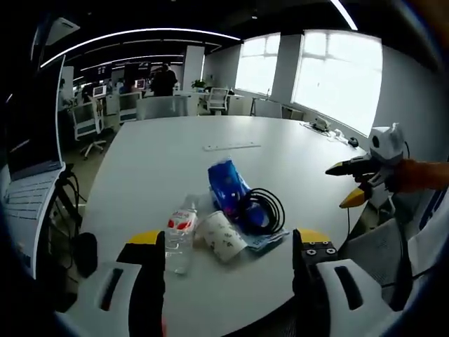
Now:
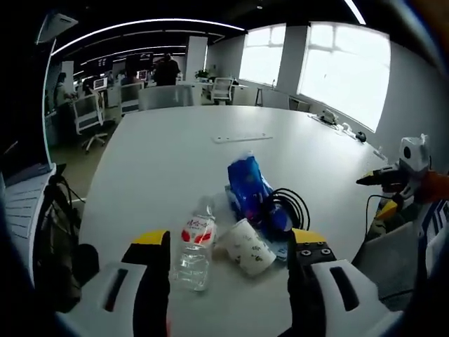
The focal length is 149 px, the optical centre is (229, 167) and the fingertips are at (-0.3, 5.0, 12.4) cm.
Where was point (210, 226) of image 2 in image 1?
[191, 217]
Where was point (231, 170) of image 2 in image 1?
[211, 172]
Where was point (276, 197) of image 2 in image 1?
[252, 196]
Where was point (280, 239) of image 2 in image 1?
[257, 233]
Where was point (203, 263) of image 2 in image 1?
[184, 249]
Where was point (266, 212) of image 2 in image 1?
[243, 209]
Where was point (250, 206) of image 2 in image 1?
[229, 203]
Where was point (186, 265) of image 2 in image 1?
[169, 249]
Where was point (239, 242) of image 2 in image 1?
[213, 229]
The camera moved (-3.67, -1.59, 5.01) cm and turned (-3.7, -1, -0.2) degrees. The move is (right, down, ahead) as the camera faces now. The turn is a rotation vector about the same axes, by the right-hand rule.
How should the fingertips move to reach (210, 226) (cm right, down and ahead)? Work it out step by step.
In image 1: (191, 217)
Lens distortion: small
Corrected for the turn = (191, 217) rotated by (3.7, 1, 0.2) degrees = (194, 206)
Disparity in y = 206 − 226 = -20 px
Pixels from centre = 206 − 167 = 39 px
Depth = (focal length × move down − pixels from centre × move ahead) / disparity = (149 × (-1.59) − 39 × 5.01) / (-20) = (-236.91 − 195.39) / (-20) = -432.3 / (-20) = 21.6 cm
Right of the camera ≈ -2.9 cm
Down from the camera ≈ 9.3 cm
From the fingertips = (right, down, depth) − fingertips = (-2.9, 9.3, 21.6) − (-0.3, 5.0, 12.4) = (-2.6, 4.3, 9.2) cm
Between the fingers? no
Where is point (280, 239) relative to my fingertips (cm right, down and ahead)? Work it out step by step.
In image 1: (257, 233)
Lens distortion: too large to triangulate
Depth ≈ 24.5 cm
Right of the camera ≈ 9.7 cm
Down from the camera ≈ 13.6 cm
From the fingertips = (right, down, depth) − fingertips = (9.7, 13.6, 24.5) − (-0.3, 5.0, 12.4) = (10.0, 8.6, 12.1) cm
Between the fingers? no
